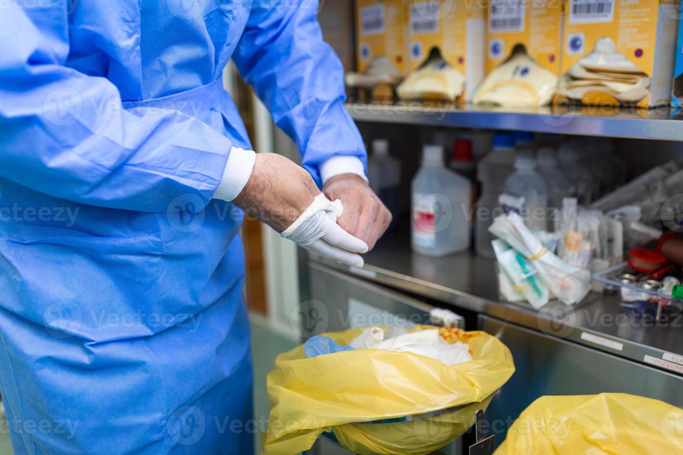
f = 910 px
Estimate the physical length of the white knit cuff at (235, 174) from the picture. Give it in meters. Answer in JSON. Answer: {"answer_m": 0.07}
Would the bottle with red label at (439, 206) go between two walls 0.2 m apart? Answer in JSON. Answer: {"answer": true}
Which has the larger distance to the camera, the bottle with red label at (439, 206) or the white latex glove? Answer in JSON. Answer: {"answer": "bottle with red label"}
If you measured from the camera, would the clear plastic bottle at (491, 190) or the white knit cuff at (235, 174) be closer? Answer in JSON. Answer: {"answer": "white knit cuff"}
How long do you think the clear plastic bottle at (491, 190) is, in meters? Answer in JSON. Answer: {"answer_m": 0.22}
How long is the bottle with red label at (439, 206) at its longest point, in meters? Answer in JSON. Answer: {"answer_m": 0.20}
